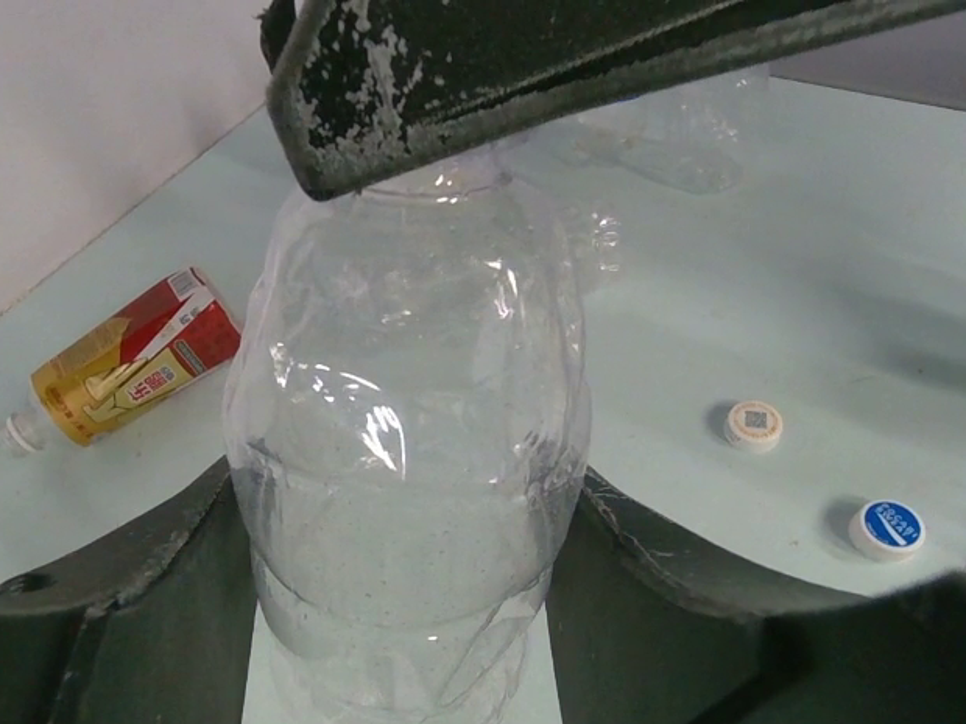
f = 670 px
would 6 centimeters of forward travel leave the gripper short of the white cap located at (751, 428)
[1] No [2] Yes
2
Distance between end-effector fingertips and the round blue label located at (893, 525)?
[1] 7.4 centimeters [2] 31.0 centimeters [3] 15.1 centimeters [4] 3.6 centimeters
2
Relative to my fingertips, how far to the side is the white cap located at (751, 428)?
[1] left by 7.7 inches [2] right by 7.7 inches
2
